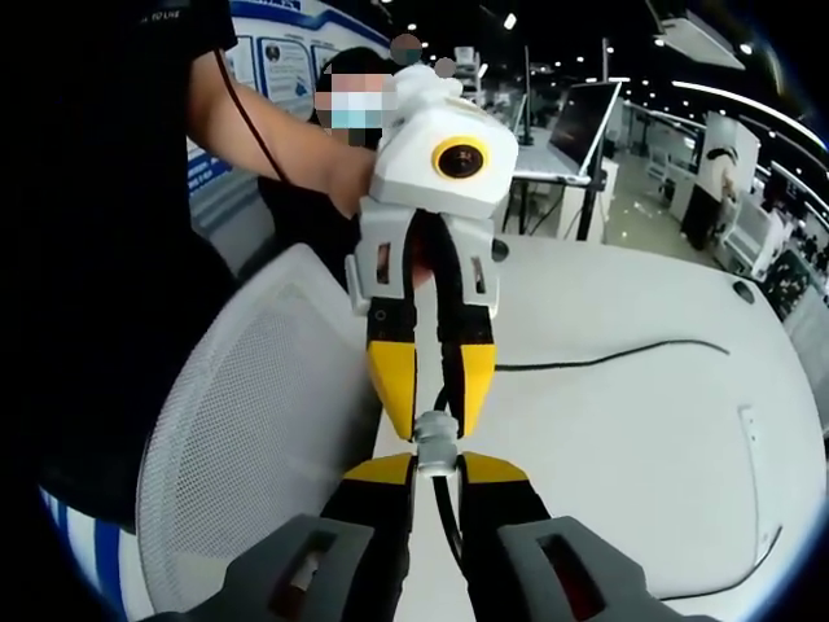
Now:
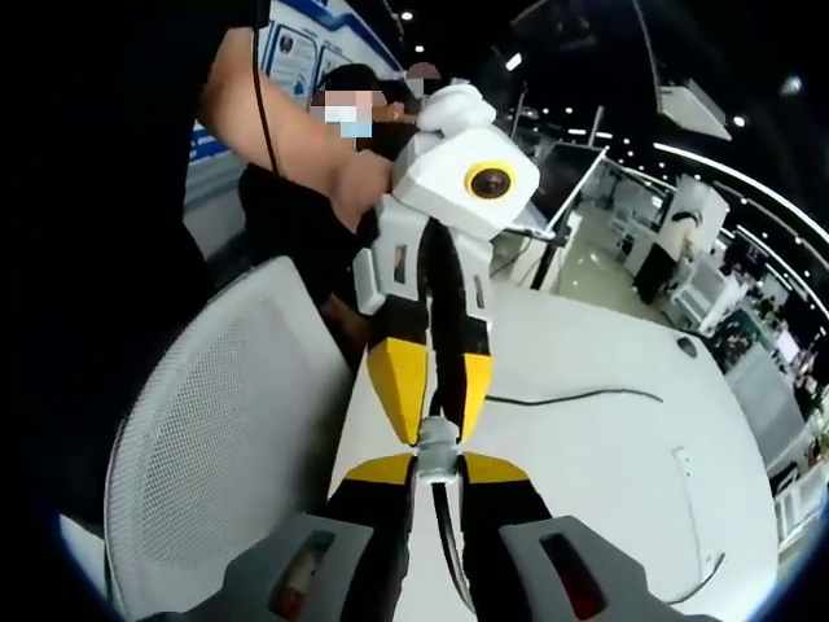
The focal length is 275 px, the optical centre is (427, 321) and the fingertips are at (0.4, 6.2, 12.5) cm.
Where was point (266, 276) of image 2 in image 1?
[284, 266]
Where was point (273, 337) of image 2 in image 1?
[301, 324]
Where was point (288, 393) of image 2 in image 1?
[322, 376]
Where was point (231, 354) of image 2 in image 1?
[258, 347]
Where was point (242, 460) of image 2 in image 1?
[280, 450]
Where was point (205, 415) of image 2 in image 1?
[235, 411]
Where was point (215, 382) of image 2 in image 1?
[244, 377]
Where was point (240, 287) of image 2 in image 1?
[259, 280]
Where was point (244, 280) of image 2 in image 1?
[262, 273]
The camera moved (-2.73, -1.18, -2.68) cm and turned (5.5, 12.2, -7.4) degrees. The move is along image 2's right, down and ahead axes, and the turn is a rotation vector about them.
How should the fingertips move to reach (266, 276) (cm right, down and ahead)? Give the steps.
Same point in image 1: (284, 266)
Lens distortion: too large to triangulate
Estimated depth ≈ 27.3 cm
Right of the camera ≈ -18.5 cm
Down from the camera ≈ -5.2 cm
Offset = (right, down, depth) − fingertips = (-18.5, -5.2, 27.3) − (0.4, 6.2, 12.5) = (-18.9, -11.4, 14.8) cm
Would the fingertips close on that exact spot? no
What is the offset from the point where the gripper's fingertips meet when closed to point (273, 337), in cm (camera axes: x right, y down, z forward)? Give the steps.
Same point in image 1: (301, 324)
Lens distortion: too large to triangulate
Estimated depth ≈ 29.2 cm
Right of the camera ≈ -18.3 cm
Down from the camera ≈ 1.9 cm
Offset = (right, down, depth) − fingertips = (-18.3, 1.9, 29.2) − (0.4, 6.2, 12.5) = (-18.7, -4.3, 16.7) cm
Would the fingertips close on that exact spot? no
